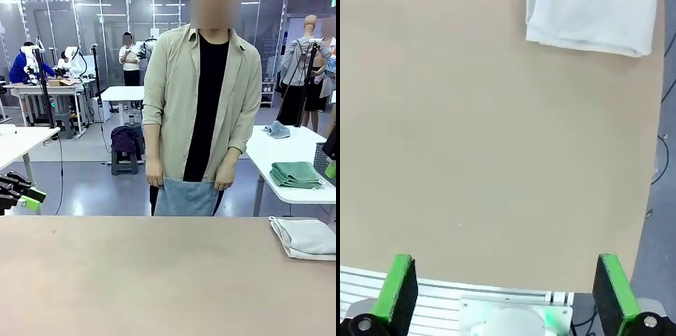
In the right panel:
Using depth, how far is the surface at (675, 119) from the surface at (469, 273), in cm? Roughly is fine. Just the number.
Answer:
116
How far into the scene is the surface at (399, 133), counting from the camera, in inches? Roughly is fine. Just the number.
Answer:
19
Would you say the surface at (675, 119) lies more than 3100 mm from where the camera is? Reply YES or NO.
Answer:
NO.
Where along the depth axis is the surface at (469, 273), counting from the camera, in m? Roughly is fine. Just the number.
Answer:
0.52
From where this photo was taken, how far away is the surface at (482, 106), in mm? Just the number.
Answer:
457
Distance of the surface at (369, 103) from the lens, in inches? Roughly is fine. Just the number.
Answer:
18
